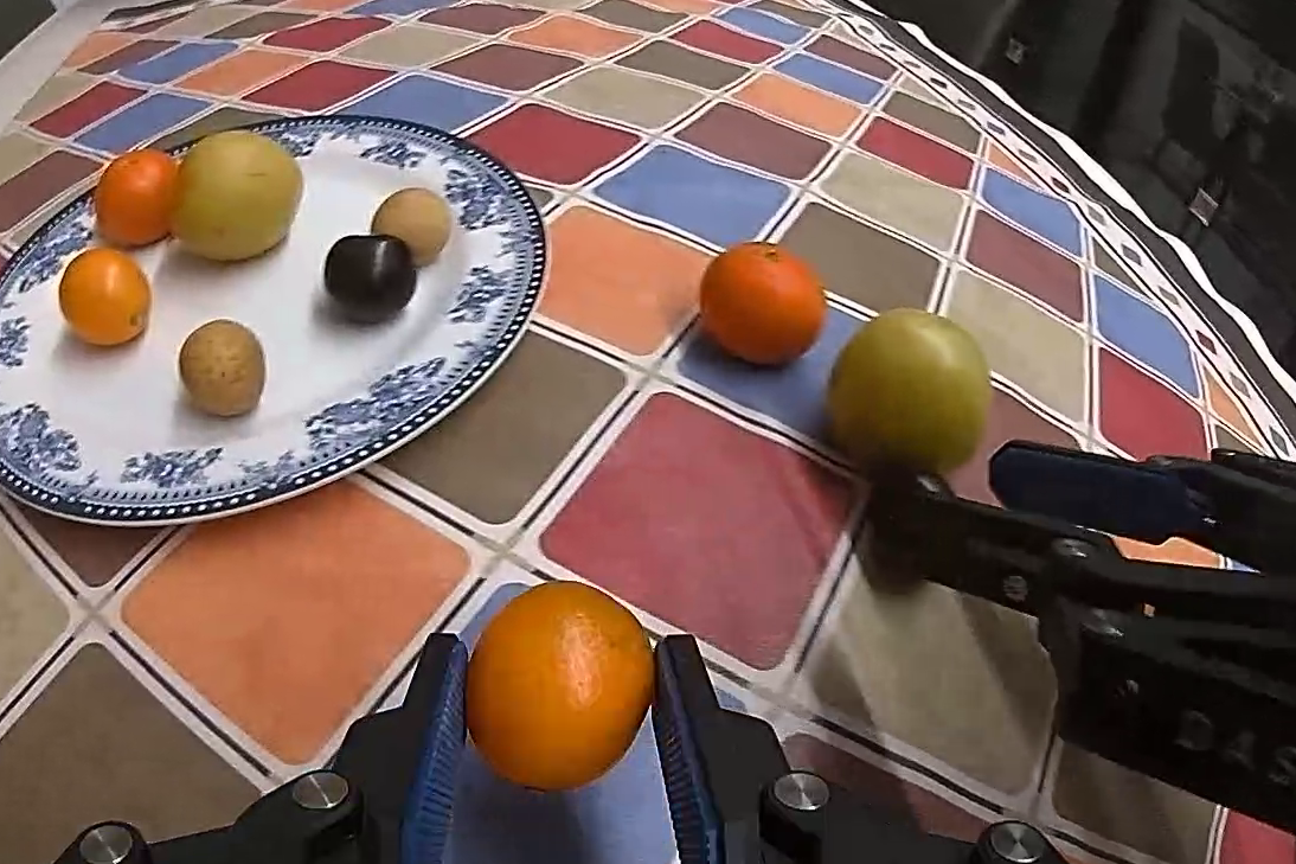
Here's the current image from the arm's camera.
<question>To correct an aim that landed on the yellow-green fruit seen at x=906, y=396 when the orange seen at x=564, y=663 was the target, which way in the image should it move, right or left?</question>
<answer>left</answer>
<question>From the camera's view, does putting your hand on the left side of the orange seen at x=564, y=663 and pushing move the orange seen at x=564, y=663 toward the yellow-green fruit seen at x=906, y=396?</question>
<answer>yes</answer>
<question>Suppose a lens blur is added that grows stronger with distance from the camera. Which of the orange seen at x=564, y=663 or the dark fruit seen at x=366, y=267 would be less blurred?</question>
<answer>the orange</answer>
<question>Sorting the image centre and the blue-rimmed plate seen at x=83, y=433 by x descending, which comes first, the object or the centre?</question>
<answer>the centre</answer>
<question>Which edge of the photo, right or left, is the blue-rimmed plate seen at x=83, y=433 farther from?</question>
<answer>right</answer>
